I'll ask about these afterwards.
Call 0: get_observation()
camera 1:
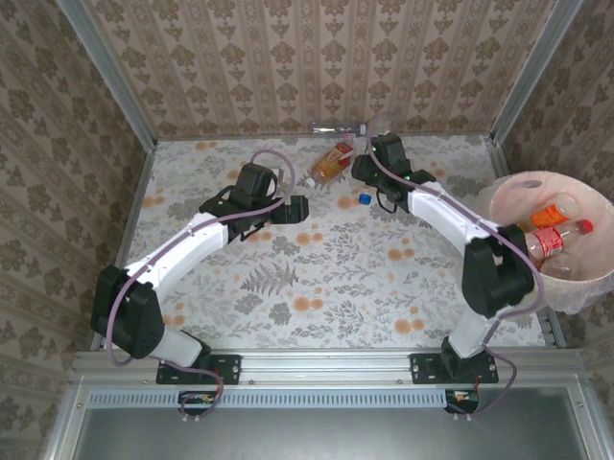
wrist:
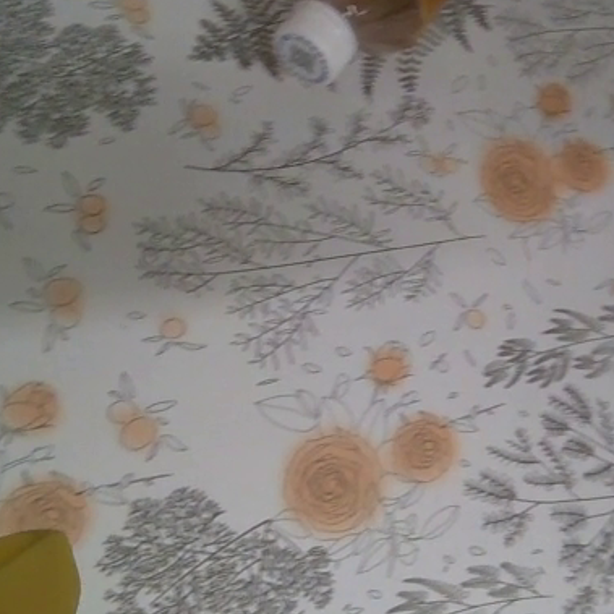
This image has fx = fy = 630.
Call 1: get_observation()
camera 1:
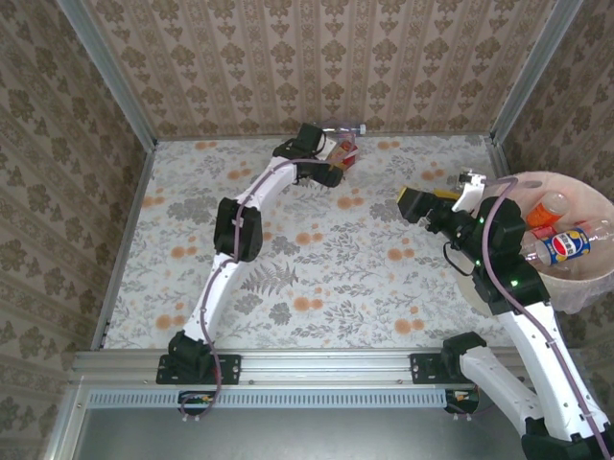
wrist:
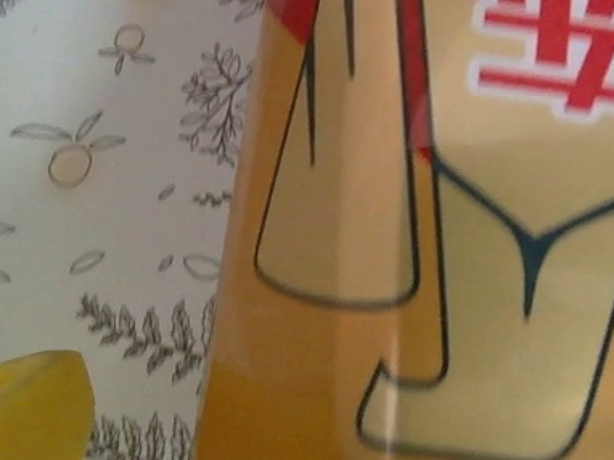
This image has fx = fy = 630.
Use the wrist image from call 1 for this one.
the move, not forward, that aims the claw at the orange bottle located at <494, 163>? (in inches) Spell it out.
zero inches right, two inches up
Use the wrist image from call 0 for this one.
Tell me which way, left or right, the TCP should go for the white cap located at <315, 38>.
left
